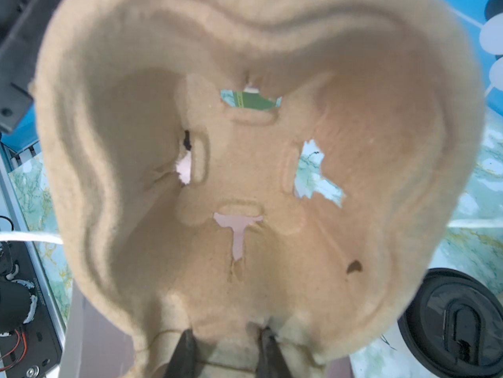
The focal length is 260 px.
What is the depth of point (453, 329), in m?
0.225
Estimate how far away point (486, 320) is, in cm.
22.3
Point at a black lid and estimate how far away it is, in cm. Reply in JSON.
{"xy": [457, 333], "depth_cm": 22.2}
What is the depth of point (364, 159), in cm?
8.0
